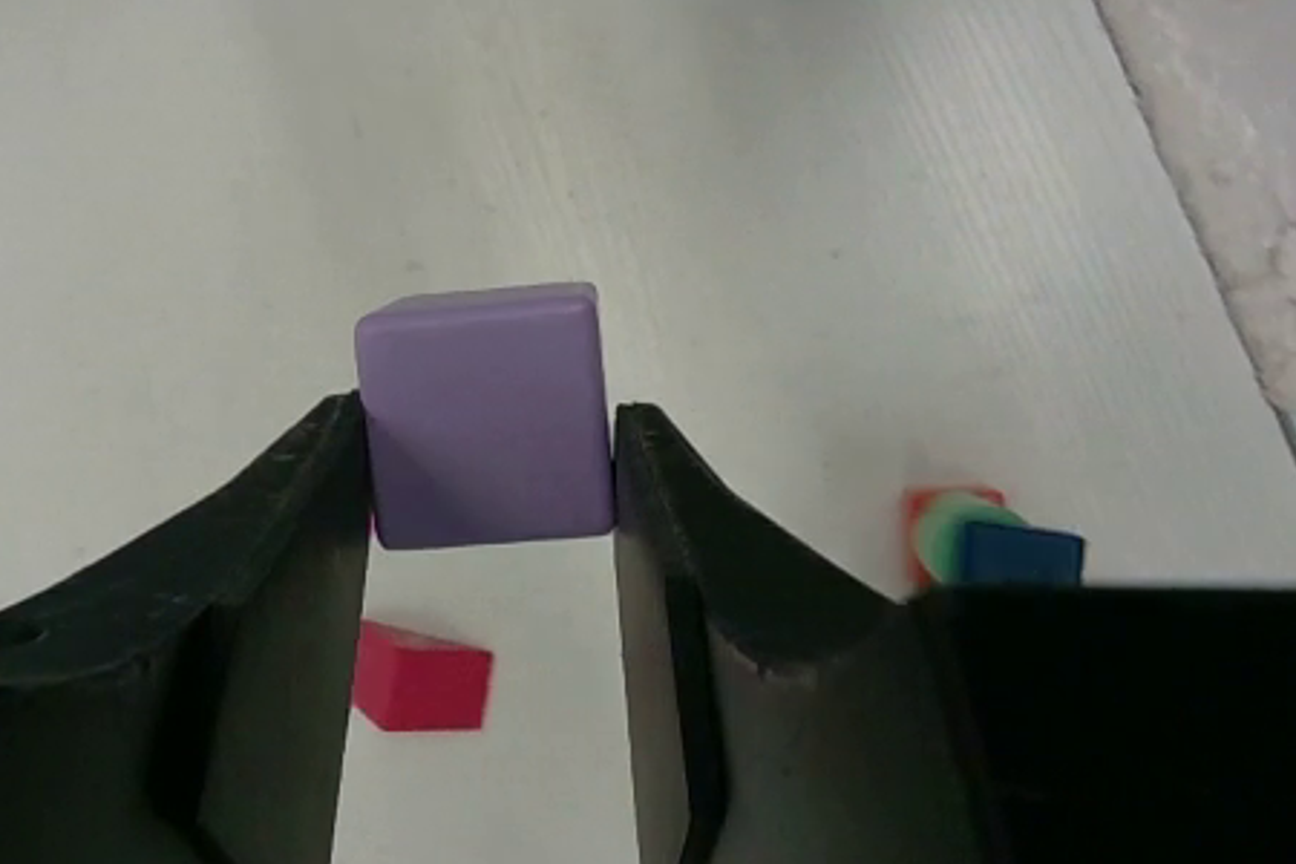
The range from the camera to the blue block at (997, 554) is 285mm.
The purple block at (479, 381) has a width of 30mm.
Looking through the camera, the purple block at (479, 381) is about 139mm away.
